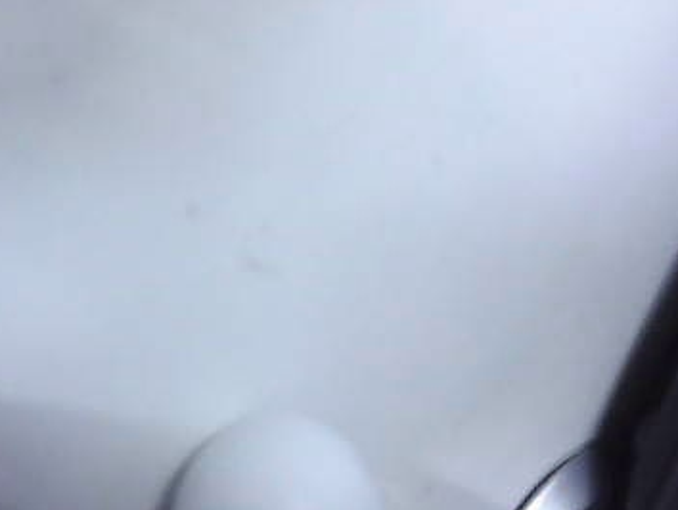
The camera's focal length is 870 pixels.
Input: How far away from the viewer does the surface at (56, 405) sit? Report lengths in millimetres.
Output: 97
Input: How far is the surface at (634, 307) from where the picture was taken? Report lengths in millimetres.
Output: 182
Input: I'd like the distance from the camera to the surface at (368, 162). Report lengths in millimetres.
Output: 115
Input: Is the camera closer to the surface at (23, 211) than to the surface at (380, 273)?
Output: yes
Input: Estimate the true distance between the surface at (634, 307) and the surface at (600, 418). Report lengths in millimetres.
Output: 26
Input: Tell me the distance from the viewpoint to the surface at (418, 186). Report lengths in millimetres.
Output: 124
Input: In this picture, how far from the camera is the surface at (600, 418)? Report lengths in millimetres.
Output: 192
